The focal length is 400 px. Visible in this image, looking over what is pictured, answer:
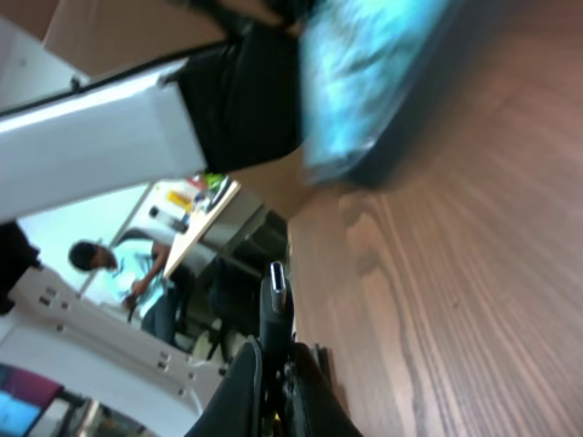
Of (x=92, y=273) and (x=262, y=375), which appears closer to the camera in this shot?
(x=262, y=375)

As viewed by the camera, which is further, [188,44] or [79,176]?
[188,44]

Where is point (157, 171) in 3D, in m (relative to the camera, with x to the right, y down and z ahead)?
(-0.073, -0.025, 0.210)

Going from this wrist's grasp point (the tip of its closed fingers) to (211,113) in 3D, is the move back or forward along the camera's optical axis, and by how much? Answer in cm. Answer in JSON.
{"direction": "forward", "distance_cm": 9.7}

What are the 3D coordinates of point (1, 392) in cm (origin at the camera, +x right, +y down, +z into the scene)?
(-104.2, 62.7, 136.6)

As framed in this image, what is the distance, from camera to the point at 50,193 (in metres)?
0.21

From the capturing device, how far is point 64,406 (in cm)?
147.8

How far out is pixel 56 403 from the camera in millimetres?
1458

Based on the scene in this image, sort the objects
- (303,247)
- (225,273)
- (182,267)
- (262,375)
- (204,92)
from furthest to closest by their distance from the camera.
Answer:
(182,267) > (225,273) > (303,247) > (204,92) > (262,375)

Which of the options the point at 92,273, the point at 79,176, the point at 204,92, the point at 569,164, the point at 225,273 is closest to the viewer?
the point at 204,92

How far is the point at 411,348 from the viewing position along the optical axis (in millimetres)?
420

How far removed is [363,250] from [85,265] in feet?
8.23

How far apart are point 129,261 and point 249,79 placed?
2.69 m

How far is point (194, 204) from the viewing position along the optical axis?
227.2 centimetres

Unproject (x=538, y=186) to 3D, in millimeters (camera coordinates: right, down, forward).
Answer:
(245, -32, 398)

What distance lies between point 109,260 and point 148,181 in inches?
107.11

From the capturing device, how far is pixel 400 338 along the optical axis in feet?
1.45

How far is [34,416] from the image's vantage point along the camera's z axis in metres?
1.43

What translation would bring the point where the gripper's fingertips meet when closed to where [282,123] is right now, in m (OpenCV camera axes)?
(-0.001, -0.082, 0.099)

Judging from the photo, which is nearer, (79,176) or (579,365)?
(79,176)

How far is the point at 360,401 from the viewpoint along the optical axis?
17.25 inches

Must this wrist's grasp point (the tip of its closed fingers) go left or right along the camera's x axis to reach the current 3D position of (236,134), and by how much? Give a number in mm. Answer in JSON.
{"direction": "left", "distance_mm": 24}

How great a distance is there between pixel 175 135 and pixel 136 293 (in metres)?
2.62

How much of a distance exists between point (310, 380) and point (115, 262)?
2.87m

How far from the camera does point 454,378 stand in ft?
1.19

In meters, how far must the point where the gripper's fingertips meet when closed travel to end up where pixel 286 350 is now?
0.01

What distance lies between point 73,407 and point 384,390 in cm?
153.8
